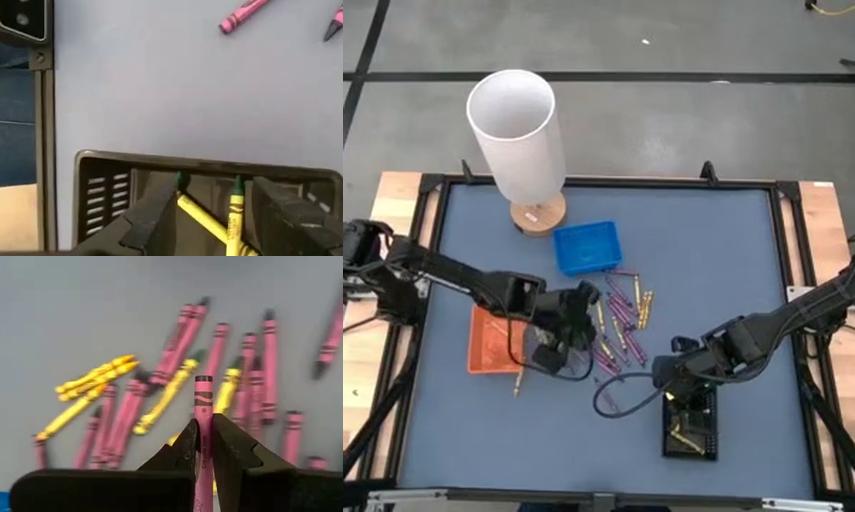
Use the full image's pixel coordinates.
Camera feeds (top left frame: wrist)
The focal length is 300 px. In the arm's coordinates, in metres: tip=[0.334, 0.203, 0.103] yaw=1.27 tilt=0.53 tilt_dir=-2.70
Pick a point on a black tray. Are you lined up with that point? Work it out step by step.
Black tray: pixel (108, 186)
Where the gripper would land: (242, 179)
Error right in the image ≈ -0.100 m
Error up in the image ≈ -0.010 m
Image right, in the arm's axes = (cos(yaw), sin(yaw)) = (cos(1.27), sin(1.27)) = (0.296, 0.955)
Image up, in the arm's axes = (-sin(yaw), cos(yaw)) = (-0.955, 0.296)
Move = error right × image right + error up × image up = -0.100 × (0.296, 0.955) + (-0.010) × (-0.955, 0.296) = (-0.020, -0.098) m
Goal = tip + move = (0.334, 0.203) + (-0.020, -0.098) = (0.314, 0.105) m
Distance to move = √((-0.020)² + (-0.098)²) = 0.100 m
Lined up (within 0.02 m)? 0.100 ≥ 0.02, so no
